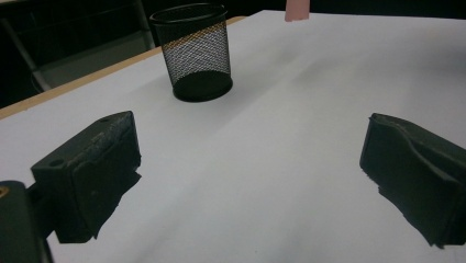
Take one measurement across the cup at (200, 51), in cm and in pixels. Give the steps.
True span ≈ 7.7 cm
Edges: (165, 58), (228, 47)
Apparent span = sqrt((228 - 165)^2 + (58 - 47)^2) = 64 px
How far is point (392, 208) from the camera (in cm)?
16.1
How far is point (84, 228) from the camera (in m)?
0.06
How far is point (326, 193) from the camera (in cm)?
17.7
